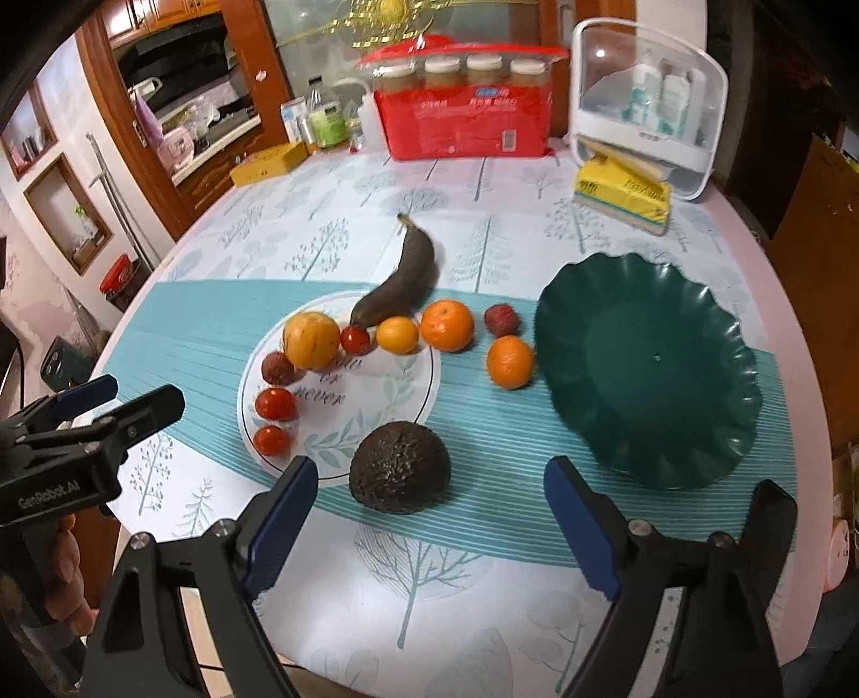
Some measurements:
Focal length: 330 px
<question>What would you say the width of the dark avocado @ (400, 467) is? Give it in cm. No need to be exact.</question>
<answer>6</answer>
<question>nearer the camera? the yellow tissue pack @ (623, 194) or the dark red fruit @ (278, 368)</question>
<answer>dark red fruit</answer>
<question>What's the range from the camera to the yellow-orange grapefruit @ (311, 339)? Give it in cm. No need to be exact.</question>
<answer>25</answer>
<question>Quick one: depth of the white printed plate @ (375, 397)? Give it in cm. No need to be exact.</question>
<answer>27</answer>
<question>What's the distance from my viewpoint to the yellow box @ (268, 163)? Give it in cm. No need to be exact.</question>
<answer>56</answer>
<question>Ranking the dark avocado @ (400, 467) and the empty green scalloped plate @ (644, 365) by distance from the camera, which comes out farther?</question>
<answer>empty green scalloped plate</answer>
